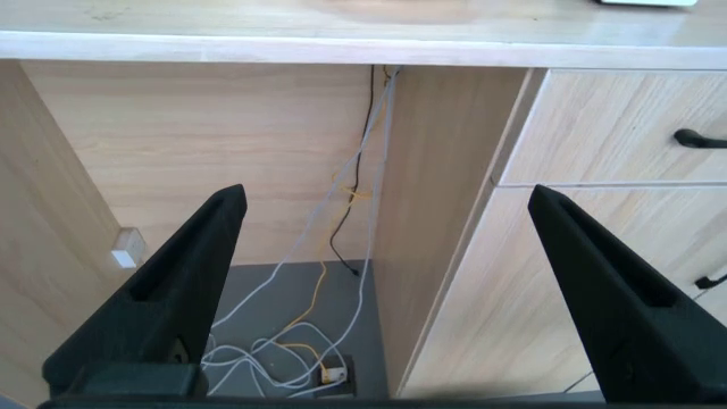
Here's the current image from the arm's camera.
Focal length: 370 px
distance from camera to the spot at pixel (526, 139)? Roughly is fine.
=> 36 centimeters
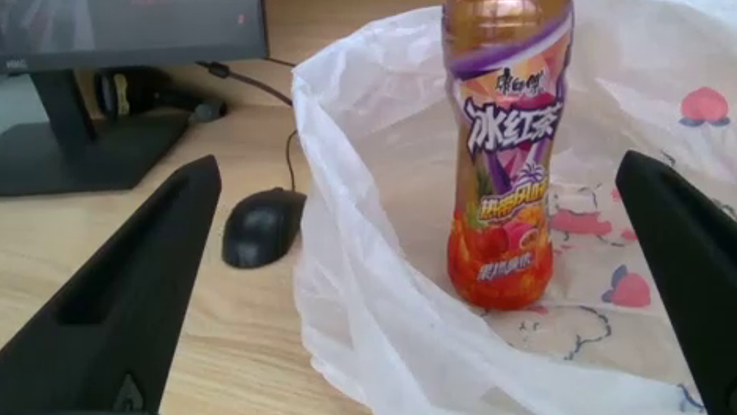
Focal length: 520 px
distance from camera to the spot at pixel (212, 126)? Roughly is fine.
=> 63 centimeters
